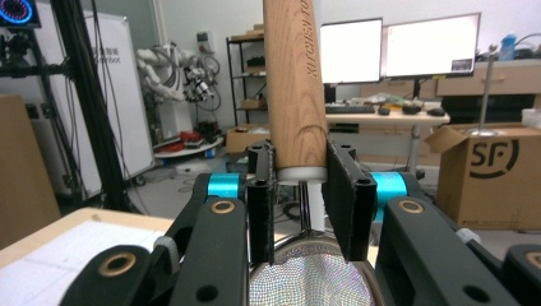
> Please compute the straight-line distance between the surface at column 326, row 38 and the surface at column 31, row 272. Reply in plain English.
The surface at column 326, row 38 and the surface at column 31, row 272 sit about 1.61 meters from each other.
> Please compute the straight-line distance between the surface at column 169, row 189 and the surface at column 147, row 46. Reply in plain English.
The surface at column 169, row 189 and the surface at column 147, row 46 sit about 1.71 meters from each other.
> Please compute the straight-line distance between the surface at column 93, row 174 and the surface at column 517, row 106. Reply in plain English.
The surface at column 93, row 174 and the surface at column 517, row 106 sit about 3.00 meters from each other.
